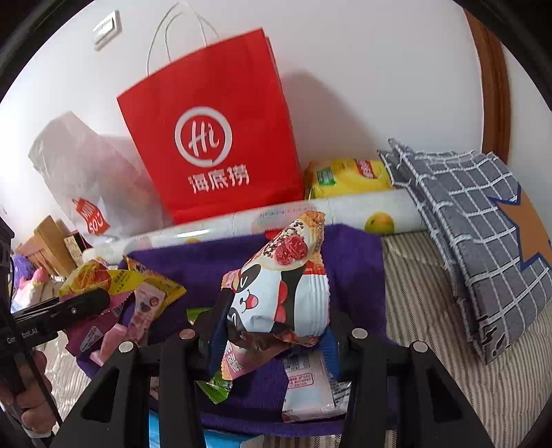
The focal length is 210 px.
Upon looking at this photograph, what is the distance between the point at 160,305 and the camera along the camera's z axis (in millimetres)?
228

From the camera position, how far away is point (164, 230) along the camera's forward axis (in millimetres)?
296

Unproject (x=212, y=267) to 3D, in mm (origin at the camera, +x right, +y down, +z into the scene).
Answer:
(-79, 36, 269)

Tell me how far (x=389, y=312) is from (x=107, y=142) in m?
0.50

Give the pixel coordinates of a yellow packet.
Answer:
[348,176]

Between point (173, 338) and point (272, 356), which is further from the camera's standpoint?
point (272, 356)

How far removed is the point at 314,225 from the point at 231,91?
0.647 feet

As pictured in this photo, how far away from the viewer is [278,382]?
0.15 meters

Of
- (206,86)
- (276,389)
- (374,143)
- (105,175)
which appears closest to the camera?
(276,389)

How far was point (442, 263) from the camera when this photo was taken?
0.648 ft

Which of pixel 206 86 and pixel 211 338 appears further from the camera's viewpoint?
pixel 206 86

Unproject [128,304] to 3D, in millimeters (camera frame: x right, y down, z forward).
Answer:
(-210, 95, 247)

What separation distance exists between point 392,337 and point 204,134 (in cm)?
31.0

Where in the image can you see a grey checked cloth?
[466,214]

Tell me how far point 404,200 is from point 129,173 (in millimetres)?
441

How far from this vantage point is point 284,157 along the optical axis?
0.25m

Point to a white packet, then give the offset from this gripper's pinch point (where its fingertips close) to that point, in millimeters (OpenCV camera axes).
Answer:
[307,389], offset (24, 73, -4)

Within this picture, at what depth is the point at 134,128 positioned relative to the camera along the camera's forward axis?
0.23 meters

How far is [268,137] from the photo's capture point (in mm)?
234

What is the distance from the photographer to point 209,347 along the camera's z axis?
0.07m
